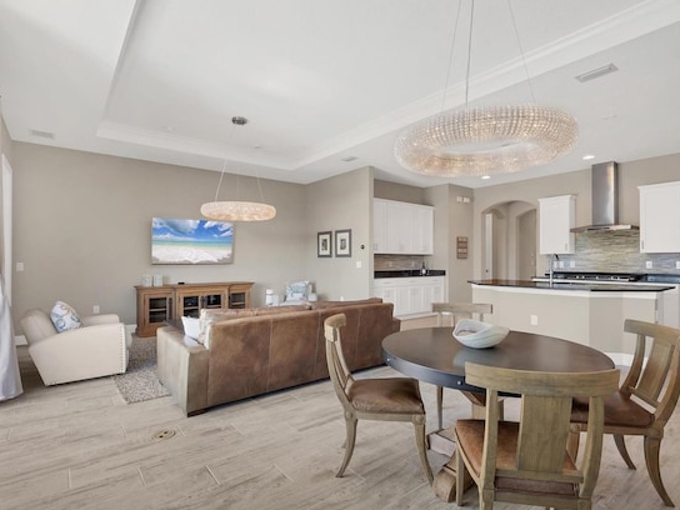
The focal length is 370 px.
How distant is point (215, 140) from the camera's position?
581 centimetres

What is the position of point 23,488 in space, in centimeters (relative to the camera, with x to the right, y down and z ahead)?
(-173, 127, 203)

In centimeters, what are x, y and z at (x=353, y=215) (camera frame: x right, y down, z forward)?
(24, -72, 679)

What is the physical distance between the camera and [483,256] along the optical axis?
8382 mm

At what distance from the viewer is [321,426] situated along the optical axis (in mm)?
2770

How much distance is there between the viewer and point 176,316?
233 inches

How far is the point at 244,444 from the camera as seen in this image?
251cm

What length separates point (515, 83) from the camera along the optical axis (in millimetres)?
3462

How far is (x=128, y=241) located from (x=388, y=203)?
4586 mm

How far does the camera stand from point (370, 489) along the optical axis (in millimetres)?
2037

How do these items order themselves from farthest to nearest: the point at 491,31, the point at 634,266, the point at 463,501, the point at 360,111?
1. the point at 634,266
2. the point at 360,111
3. the point at 491,31
4. the point at 463,501

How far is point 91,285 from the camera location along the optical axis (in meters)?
5.68

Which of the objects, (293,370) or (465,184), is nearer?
(293,370)

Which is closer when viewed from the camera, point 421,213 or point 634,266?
point 634,266

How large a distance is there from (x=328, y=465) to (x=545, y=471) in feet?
4.23

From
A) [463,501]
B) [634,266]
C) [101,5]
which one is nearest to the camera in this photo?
[463,501]

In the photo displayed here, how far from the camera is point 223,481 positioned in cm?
210

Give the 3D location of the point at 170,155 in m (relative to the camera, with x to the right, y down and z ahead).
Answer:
(-2.69, -1.58, 5.88)

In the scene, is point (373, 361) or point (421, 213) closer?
point (373, 361)

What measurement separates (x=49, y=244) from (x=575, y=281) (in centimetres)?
823

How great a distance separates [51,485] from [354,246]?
5.27 m

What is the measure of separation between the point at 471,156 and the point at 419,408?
2160 mm

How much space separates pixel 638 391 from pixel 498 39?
2755 millimetres
